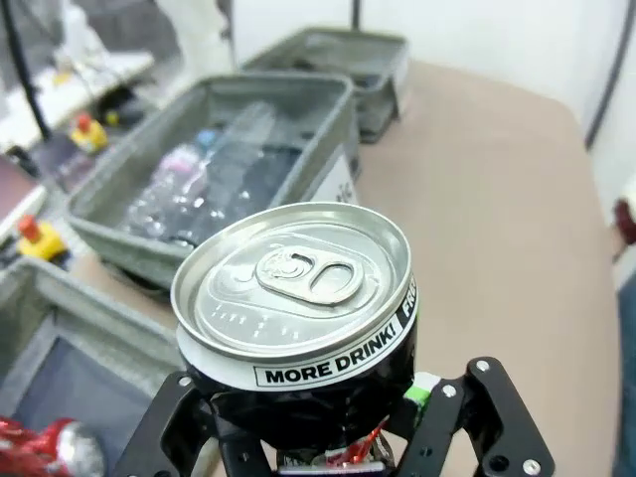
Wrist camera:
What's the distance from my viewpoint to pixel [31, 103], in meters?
0.451 m
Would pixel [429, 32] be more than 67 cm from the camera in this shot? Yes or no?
yes
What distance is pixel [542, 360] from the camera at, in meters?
0.273 m
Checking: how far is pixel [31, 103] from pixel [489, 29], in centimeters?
122.2 cm
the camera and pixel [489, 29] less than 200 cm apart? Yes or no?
yes
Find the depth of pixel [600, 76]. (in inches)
35.7 in
